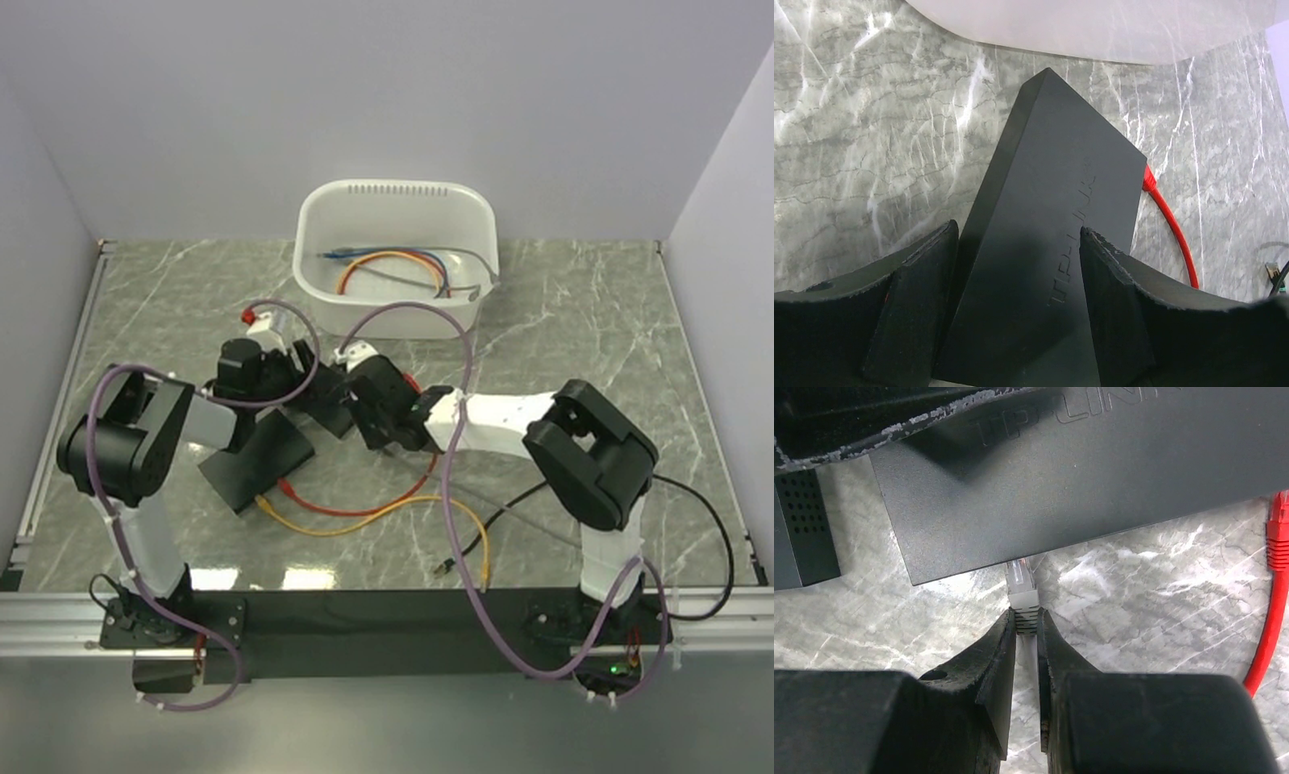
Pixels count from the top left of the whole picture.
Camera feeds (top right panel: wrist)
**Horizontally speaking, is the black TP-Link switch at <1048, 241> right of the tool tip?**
yep

